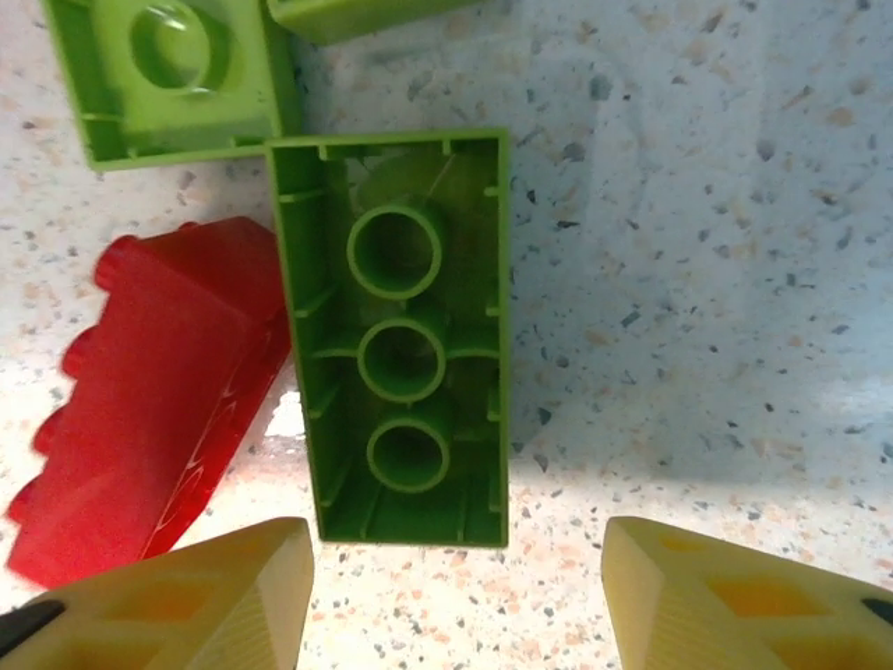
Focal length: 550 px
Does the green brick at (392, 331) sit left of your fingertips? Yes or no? Yes.
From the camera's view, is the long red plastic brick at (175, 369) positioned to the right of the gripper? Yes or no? No.
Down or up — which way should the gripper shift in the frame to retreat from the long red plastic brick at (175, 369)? down
